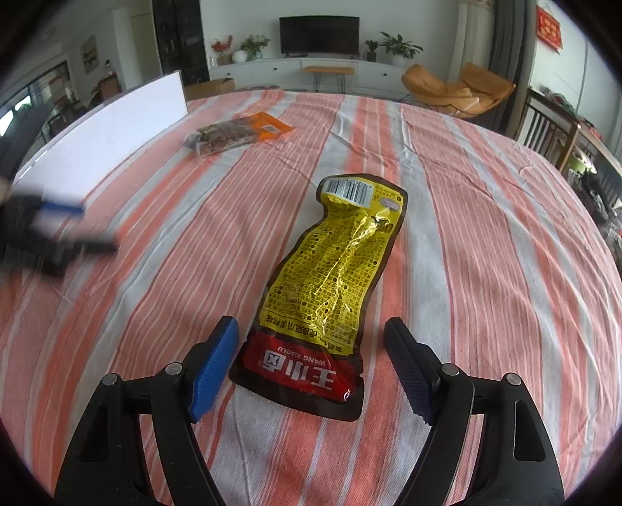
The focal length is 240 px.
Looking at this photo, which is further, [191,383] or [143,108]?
[143,108]

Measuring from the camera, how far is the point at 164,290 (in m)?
0.13

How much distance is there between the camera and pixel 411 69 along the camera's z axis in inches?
49.54

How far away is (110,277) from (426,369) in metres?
0.20

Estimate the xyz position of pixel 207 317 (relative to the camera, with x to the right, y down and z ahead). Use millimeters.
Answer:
(-51, 31, 112)

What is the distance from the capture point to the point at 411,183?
6.96 inches

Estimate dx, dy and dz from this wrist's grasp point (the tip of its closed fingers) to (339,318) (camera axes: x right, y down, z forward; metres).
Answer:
(0.013, -0.008, -0.021)

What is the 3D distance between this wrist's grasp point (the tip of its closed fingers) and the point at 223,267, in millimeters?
61

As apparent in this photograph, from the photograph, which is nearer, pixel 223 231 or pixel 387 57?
pixel 223 231

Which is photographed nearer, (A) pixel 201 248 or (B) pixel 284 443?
(B) pixel 284 443

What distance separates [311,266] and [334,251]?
0.050ft

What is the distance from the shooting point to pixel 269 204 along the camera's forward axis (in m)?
0.18

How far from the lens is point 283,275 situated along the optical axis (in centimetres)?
12.4

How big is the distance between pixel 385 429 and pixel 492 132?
0.51 metres

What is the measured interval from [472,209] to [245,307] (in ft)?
0.60

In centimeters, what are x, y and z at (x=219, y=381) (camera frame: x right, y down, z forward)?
(-3.4, 4.8, 8.0)

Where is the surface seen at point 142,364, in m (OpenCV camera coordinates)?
(-0.085, 0.055, 0.093)

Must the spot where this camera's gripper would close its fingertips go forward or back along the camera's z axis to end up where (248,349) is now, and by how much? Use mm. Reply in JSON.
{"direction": "back", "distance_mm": 29}

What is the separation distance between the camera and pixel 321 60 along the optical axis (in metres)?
1.78

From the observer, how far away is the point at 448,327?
4.08 inches

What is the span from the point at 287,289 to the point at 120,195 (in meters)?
0.24

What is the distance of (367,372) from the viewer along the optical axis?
9.3 cm

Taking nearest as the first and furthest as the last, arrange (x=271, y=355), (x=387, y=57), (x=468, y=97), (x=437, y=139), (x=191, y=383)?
(x=191, y=383) < (x=271, y=355) < (x=437, y=139) < (x=468, y=97) < (x=387, y=57)

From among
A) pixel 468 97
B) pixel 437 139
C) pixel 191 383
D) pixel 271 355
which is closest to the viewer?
pixel 191 383

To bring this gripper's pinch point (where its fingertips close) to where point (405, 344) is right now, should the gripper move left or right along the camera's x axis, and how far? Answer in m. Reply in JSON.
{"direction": "right", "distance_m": 0.036}

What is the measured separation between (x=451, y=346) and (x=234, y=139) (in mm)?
284

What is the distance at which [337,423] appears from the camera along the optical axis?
0.08 meters
